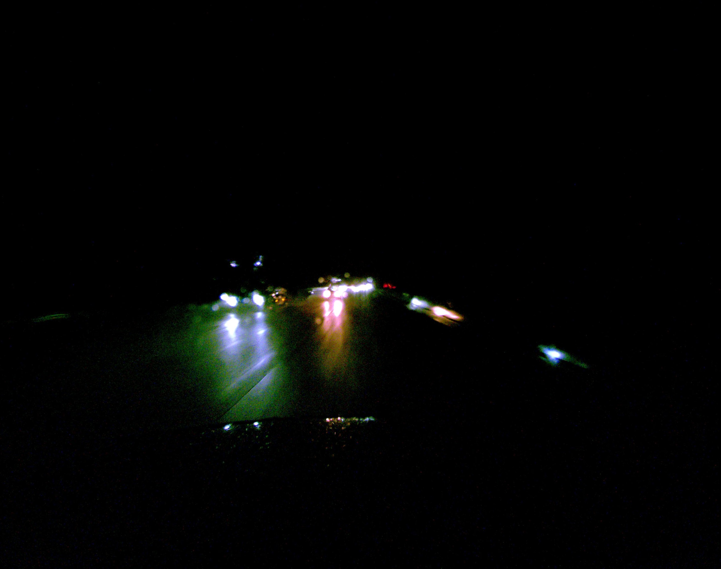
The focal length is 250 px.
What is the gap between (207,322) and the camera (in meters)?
12.8

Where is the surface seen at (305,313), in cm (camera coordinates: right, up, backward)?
(-350, -163, -1582)

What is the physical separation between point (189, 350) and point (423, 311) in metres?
9.69

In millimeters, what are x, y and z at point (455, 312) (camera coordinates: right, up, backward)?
(3147, -854, -8489)

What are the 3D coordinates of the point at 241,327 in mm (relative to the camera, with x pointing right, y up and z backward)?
(-5172, -1727, -10836)

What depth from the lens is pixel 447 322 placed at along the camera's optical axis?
9.10 metres

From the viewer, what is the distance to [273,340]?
794 centimetres

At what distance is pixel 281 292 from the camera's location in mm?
20372

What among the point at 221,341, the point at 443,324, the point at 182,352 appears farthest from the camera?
the point at 443,324

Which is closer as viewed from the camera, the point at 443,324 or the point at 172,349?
the point at 172,349

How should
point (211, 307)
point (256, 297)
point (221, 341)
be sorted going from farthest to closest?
1. point (211, 307)
2. point (256, 297)
3. point (221, 341)

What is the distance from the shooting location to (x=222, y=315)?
53.1 feet

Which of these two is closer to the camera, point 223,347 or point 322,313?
point 223,347

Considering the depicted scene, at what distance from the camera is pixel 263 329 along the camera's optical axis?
1015 cm

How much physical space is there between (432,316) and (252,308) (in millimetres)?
12237

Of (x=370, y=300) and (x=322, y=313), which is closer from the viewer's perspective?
(x=322, y=313)

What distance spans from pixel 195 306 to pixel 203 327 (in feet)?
46.3

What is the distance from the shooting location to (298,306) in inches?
814

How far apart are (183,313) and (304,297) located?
12120 millimetres

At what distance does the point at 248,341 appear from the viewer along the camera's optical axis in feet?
26.5

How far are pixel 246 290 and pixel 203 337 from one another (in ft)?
28.6

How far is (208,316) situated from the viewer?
1588 cm

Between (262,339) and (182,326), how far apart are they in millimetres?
5950
